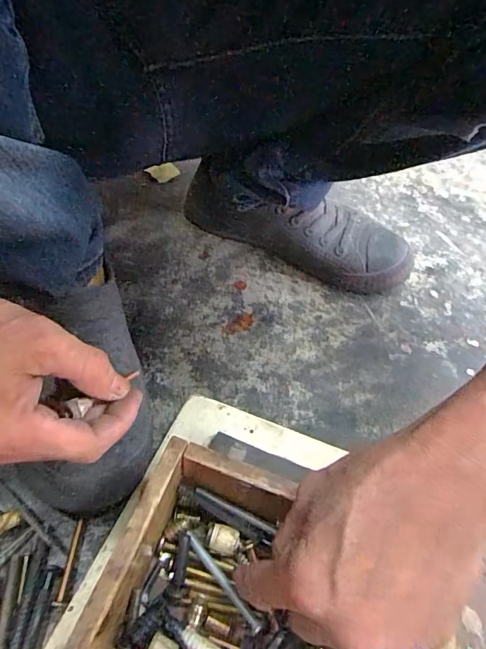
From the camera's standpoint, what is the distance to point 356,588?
0.547ft

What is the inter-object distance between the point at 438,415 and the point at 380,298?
0.980 ft

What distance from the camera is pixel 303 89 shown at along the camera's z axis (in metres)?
0.31

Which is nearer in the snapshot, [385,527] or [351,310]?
[385,527]

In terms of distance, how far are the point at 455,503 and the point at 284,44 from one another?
27.9 centimetres

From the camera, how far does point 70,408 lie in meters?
0.23

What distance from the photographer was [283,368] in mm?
400

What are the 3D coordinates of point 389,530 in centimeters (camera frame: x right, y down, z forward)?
(5.5, 7.8, 16.9)

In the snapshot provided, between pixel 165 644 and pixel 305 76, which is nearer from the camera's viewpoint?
pixel 165 644

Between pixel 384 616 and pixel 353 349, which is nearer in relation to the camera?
pixel 384 616

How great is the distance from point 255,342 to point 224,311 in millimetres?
47

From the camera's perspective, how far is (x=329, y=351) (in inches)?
16.34

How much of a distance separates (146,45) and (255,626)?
357mm

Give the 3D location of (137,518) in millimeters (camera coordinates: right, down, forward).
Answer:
(-54, 100, 231)

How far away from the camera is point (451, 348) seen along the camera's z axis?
16.90 inches

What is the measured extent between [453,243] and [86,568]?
494mm

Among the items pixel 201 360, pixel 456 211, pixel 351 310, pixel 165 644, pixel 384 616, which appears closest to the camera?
pixel 384 616

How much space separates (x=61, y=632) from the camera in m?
0.26

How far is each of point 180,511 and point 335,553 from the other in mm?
138

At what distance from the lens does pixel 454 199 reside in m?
0.59

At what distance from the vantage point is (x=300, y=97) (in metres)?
0.32

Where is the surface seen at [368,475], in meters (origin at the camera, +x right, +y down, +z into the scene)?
(0.050, 0.060, 0.178)

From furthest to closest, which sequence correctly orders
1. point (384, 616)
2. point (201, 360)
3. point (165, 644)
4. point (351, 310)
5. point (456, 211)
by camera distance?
point (456, 211)
point (351, 310)
point (201, 360)
point (165, 644)
point (384, 616)
